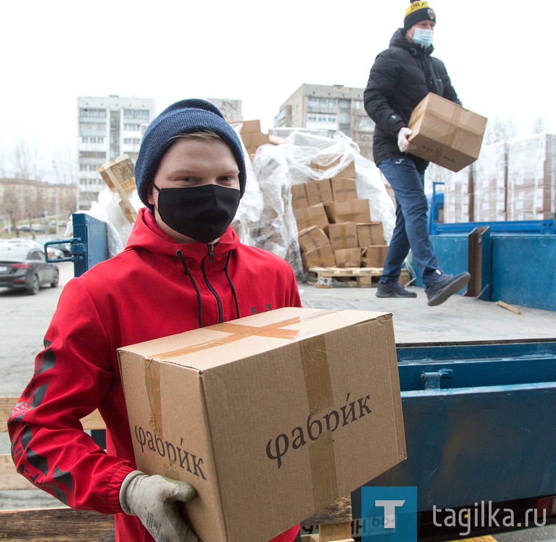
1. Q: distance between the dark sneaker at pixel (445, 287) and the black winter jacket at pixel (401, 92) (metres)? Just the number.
1.20
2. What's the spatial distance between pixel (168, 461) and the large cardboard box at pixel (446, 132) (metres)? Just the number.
2.48
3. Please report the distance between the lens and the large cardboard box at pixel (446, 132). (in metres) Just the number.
3.69
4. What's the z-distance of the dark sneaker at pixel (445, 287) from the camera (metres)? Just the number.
3.64
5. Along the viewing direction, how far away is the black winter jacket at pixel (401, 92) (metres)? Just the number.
4.00
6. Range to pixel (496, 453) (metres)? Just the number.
2.64
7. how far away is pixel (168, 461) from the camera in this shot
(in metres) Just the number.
1.97
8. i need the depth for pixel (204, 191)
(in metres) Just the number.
2.15
